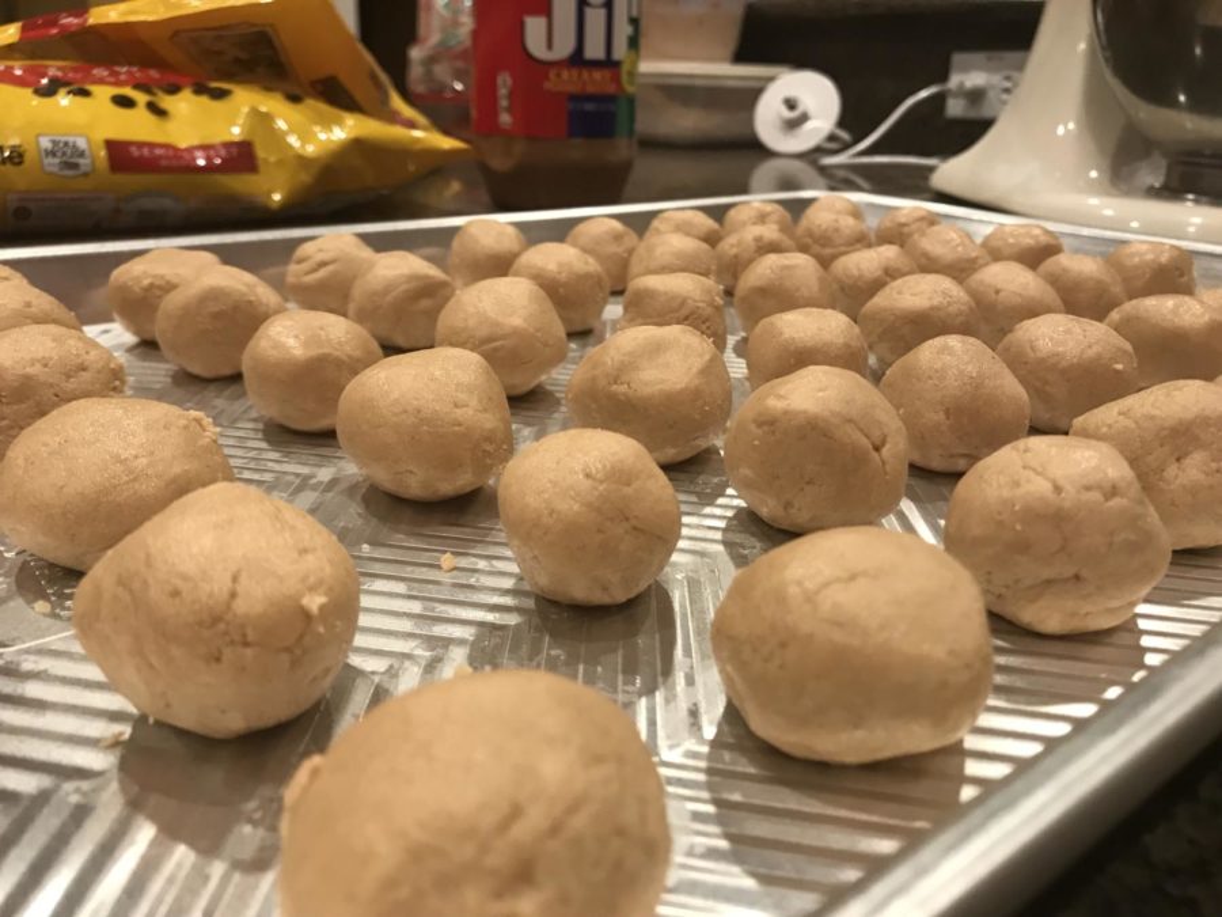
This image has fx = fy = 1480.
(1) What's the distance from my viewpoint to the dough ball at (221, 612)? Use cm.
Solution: The dough ball at (221, 612) lies at roughly 16.0 cm from the camera.
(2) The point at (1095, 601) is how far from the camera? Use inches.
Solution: The camera is separated from the point at (1095, 601) by 6.9 in.
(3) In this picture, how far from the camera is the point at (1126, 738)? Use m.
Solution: From the viewpoint of this photo, the point at (1126, 738) is 0.159 m away.
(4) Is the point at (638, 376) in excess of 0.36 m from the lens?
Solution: no
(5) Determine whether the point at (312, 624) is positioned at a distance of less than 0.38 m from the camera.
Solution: yes
